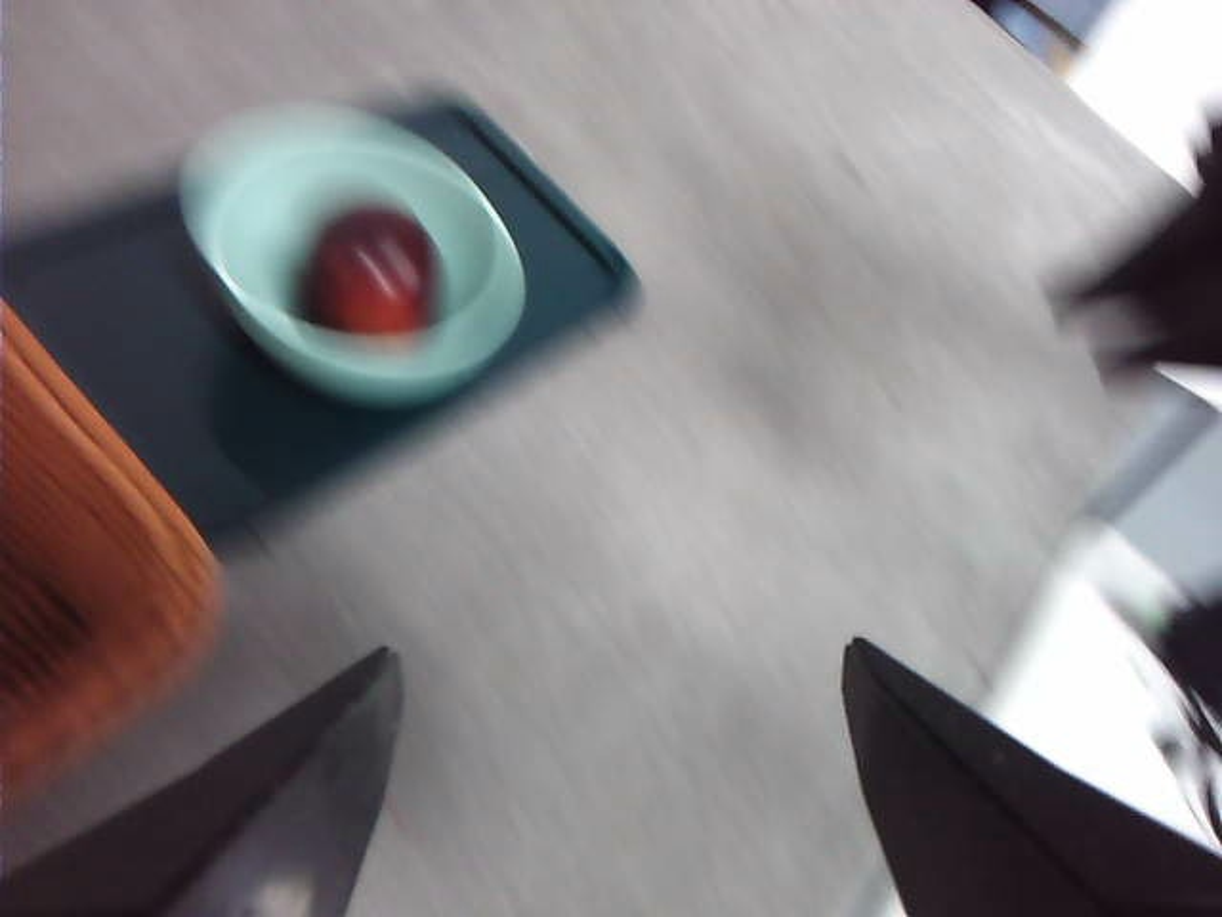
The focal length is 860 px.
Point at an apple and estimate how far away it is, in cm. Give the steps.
Location: (371, 272)
Endpoints: (306, 270), (436, 270)
Span in pixels = 436 − 306 = 130 px
Real span ≈ 5.3 cm
Depth = focal length × real span ÷ span in pixels = 860 × 5.3 ÷ 130 = 35.1 cm
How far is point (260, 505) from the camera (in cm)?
33.3
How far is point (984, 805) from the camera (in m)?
0.082
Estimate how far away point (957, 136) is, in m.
0.691
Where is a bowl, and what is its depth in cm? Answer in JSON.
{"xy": [273, 172], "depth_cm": 37.2}
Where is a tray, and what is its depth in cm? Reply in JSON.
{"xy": [111, 287], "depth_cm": 36.0}
